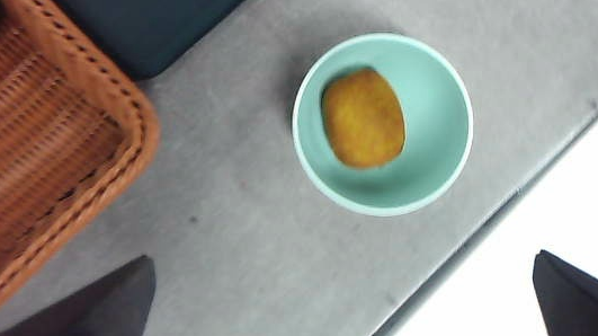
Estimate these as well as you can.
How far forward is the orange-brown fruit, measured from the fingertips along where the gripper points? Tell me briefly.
228 millimeters or so.
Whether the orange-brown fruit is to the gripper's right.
Yes.
